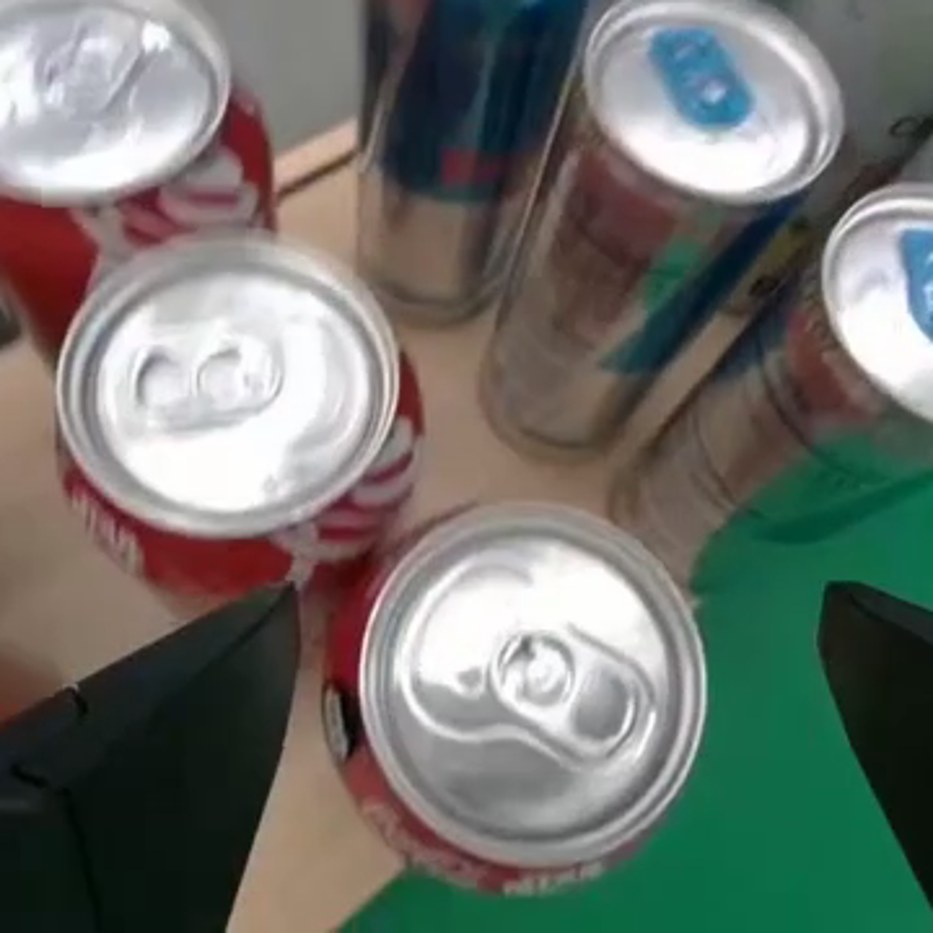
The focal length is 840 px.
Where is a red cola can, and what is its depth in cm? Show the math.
Pixel: (237, 387)
Edge pixels: (60, 425), (420, 406)
Size in pixels = √((420 - 60)² + (425 - 406)²) = 361 px
Physical size ≈ 5.8 cm
Distance from the camera = focal length · physical size / size in pixels = 840 · 5.8 / 361 = 13.5 cm
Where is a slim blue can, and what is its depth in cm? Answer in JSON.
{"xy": [467, 55], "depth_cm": 17.7}
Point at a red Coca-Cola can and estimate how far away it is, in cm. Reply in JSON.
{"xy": [89, 115], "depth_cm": 14.6}
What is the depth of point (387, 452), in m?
0.141
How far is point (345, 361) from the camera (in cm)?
14.2
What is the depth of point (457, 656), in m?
0.126
